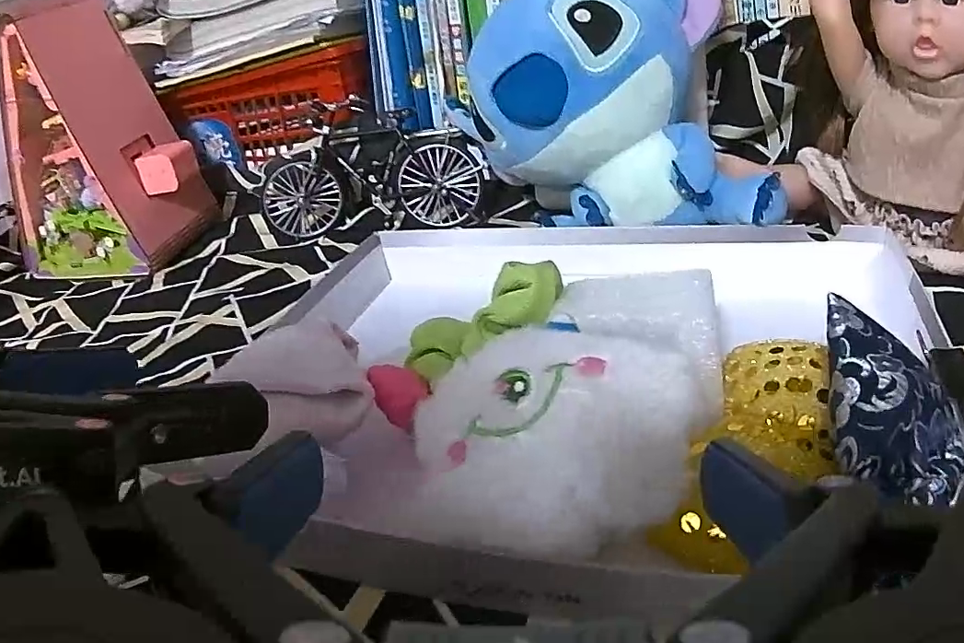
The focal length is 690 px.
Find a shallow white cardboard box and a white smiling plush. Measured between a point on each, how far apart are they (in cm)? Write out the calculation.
Shallow white cardboard box: at (773, 277), depth ≈ 34.7 cm
White smiling plush: at (553, 439), depth ≈ 19.4 cm
Gap in the image plane ≈ 13.4 cm
Depth gap = 34.7 − 19.4 = 15.3 cm
Total distance = √(gap in the image plane² + depth gap²) = √(13.4² + 15.3²) = 20.3 cm
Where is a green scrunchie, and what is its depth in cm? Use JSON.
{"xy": [528, 290], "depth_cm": 26.3}
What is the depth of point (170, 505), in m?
0.09
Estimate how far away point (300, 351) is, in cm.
26.0
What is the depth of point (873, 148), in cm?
35.6
